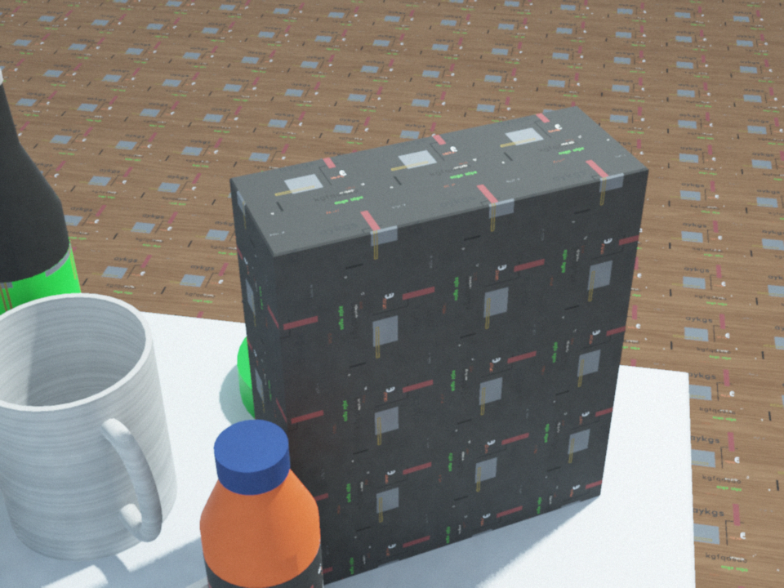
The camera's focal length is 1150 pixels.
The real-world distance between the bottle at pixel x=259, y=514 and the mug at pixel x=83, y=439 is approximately 5.0 in.
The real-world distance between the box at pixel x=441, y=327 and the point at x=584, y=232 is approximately 3.0 in.
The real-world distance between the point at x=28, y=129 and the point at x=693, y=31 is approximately 68.6 in.
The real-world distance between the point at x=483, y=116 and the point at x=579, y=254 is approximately 88.5 in.
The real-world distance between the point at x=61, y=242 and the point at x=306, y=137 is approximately 81.4 in.
